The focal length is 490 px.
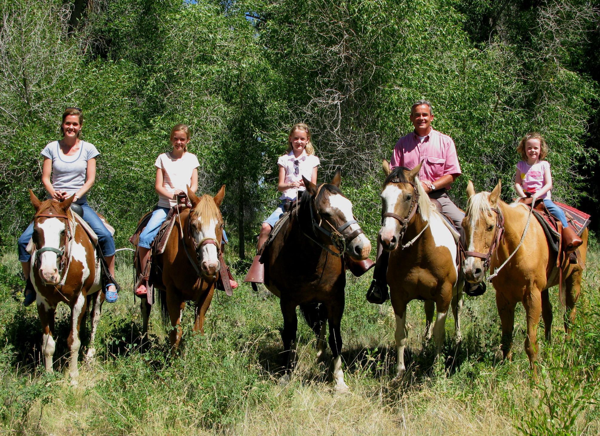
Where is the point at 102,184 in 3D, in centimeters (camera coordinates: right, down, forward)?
(-435, -74, 1080)

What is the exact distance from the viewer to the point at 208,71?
1347 centimetres

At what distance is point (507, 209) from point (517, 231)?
0.26 meters

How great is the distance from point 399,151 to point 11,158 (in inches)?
319

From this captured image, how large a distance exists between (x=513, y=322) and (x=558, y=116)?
43.5 ft

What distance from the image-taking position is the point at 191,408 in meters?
4.23

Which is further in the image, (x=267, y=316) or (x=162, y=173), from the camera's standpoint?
(x=267, y=316)

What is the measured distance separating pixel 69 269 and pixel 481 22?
66.6ft

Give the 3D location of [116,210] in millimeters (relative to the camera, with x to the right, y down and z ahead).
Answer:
(-4137, -175, 11047)

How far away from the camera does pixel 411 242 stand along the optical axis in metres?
4.93

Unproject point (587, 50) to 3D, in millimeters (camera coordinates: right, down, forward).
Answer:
(11197, -6521, 19078)

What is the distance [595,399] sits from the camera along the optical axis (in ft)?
10.8

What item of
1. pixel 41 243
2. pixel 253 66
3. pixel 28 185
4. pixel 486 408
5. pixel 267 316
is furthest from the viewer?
pixel 253 66

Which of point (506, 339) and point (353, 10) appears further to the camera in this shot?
point (353, 10)

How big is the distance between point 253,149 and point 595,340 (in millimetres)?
10809

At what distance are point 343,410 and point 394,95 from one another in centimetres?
825

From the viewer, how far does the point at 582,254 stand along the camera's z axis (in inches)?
265

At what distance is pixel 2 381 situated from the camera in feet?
15.3

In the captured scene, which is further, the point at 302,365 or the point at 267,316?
the point at 267,316

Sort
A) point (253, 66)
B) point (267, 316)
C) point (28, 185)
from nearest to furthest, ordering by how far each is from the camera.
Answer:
1. point (267, 316)
2. point (28, 185)
3. point (253, 66)

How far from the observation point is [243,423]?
411 cm

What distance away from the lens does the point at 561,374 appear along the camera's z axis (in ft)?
12.8

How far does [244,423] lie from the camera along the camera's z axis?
4.08 m
